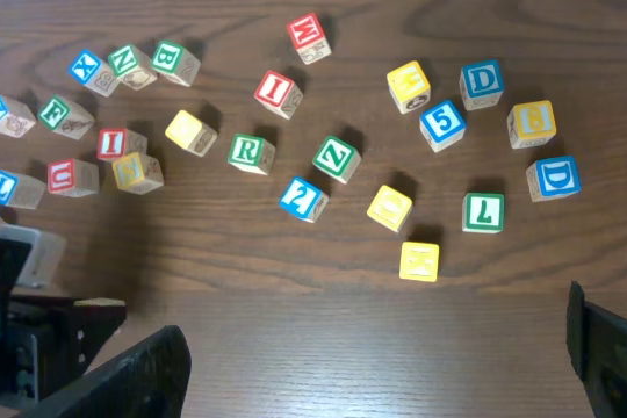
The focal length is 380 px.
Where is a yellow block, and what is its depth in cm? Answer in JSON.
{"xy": [419, 254], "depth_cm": 31.1}
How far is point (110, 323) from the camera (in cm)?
34.4
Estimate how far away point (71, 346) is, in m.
0.29
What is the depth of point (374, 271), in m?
0.34
